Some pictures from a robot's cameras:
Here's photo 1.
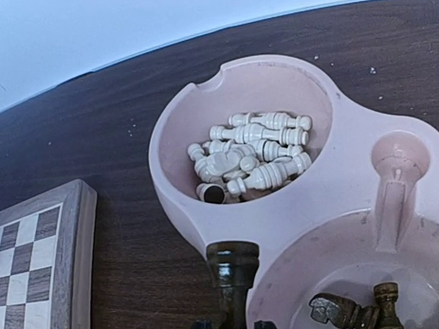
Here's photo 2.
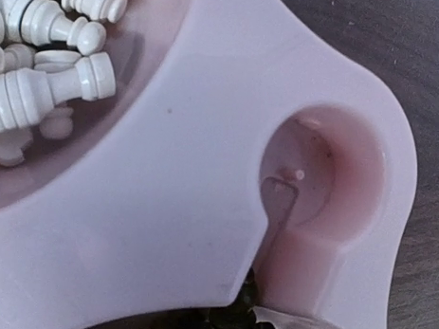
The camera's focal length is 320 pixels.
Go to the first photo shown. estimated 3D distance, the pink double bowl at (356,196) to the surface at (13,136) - 51 cm.
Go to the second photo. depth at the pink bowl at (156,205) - 6 cm.
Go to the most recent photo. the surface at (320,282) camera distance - 7 cm.
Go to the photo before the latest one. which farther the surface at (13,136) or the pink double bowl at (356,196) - The surface at (13,136).
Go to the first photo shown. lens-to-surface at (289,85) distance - 24 cm.
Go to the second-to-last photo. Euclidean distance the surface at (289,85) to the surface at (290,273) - 14 cm.
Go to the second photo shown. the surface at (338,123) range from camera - 8 cm.
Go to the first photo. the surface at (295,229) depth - 15 cm.
